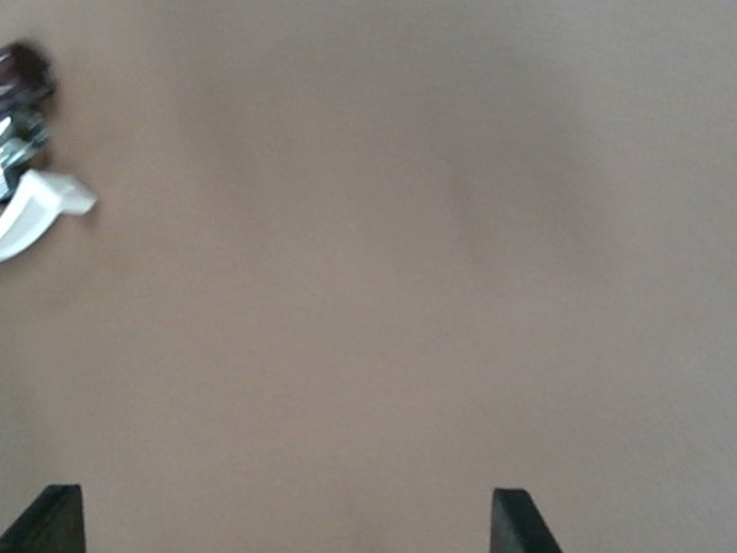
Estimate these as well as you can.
Query: The surface at (x=736, y=120) vs the surface at (x=104, y=414): is the first one farther from the camera?
(a) No (b) Yes
Result: (a) No
Query: How much distance separates the camera from the surface at (x=25, y=236)?
(a) 54.8 cm (b) 20.9 cm (c) 33.8 cm
Result: (c) 33.8 cm
Query: What's the depth to the surface at (x=607, y=159)?
(a) 25.0 cm (b) 45.8 cm
Result: (a) 25.0 cm
Query: how far is it the surface at (x=104, y=414) to the surface at (x=736, y=120)
(a) 15.1 cm (b) 30.4 cm (c) 10.7 cm (d) 21.5 cm
Result: (b) 30.4 cm
Query: Tell me which of the surface at (x=190, y=382) and the surface at (x=475, y=136) is more distant from the lens.
(a) the surface at (x=475, y=136) (b) the surface at (x=190, y=382)
Result: (b) the surface at (x=190, y=382)
Query: Estimate the camera's range to the surface at (x=377, y=181).
(a) 13.5 cm (b) 28.2 cm
Result: (b) 28.2 cm
